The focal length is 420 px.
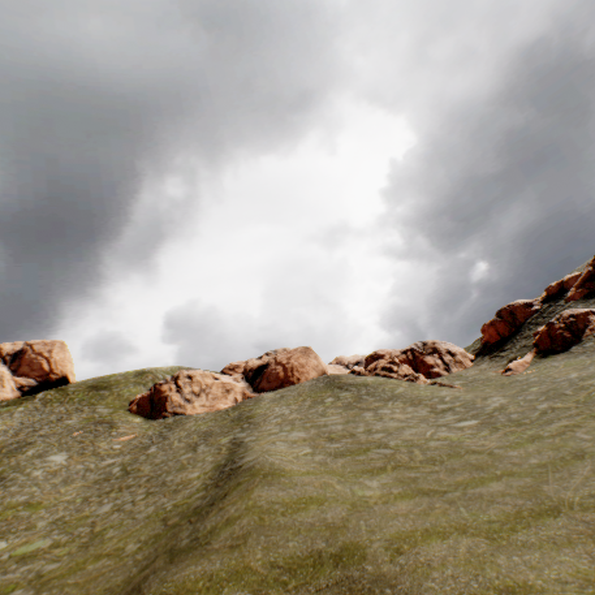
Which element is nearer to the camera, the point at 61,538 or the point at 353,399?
the point at 61,538

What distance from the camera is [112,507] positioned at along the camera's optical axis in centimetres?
2379

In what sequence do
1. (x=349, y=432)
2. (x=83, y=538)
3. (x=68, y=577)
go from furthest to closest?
(x=349, y=432)
(x=83, y=538)
(x=68, y=577)

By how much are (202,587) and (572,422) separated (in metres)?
16.2

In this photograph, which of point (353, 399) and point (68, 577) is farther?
point (353, 399)

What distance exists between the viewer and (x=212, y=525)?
586 inches

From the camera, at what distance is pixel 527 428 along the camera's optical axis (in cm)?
1883

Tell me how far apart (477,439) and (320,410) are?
46.5ft

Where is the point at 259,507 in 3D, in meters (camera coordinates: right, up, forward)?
(-1.25, -7.34, 14.55)

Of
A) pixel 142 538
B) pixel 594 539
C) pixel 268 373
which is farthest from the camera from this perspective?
pixel 268 373

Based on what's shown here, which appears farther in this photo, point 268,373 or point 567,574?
point 268,373

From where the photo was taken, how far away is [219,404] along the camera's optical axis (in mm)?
46864

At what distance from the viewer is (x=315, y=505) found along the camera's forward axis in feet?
46.3

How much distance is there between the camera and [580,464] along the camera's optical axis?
1349 centimetres

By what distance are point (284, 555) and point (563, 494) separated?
27.1 feet

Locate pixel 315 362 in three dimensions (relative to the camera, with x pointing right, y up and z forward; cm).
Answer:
(250, -835, 5212)

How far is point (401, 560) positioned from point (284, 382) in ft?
129

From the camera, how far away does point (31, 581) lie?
17070mm

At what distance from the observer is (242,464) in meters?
21.2

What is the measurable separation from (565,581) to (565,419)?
1242 centimetres

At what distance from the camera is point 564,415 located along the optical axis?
1894 cm

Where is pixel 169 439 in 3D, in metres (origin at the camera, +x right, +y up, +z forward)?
(-10.84, -12.38, 36.61)

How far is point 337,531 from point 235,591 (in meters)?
3.28
